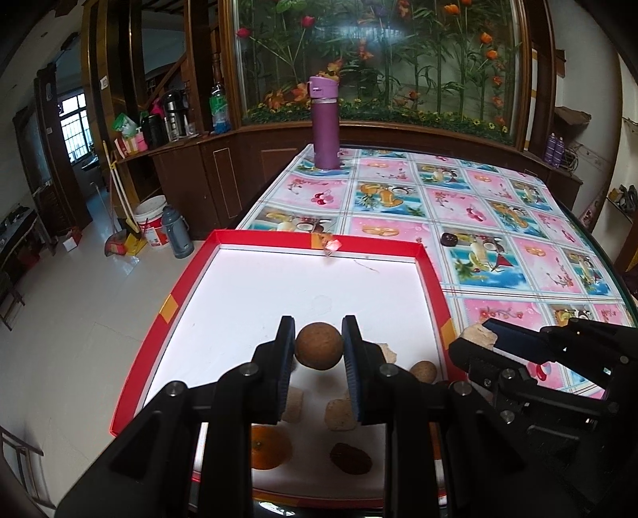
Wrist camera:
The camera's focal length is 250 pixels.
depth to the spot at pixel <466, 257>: 29.4 centimetres
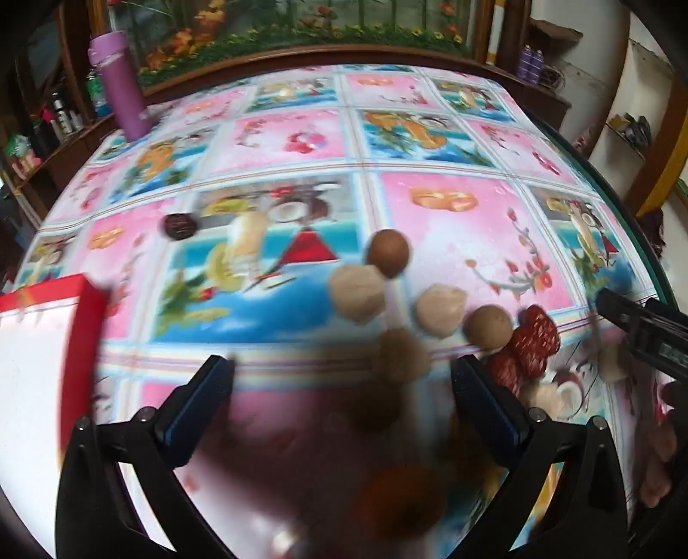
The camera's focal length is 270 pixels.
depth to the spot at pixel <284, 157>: 20.4 centimetres
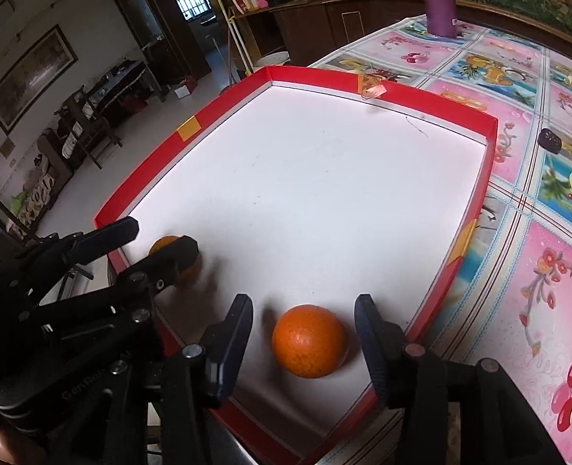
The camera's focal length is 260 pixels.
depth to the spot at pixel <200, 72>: 299.4 centimetres
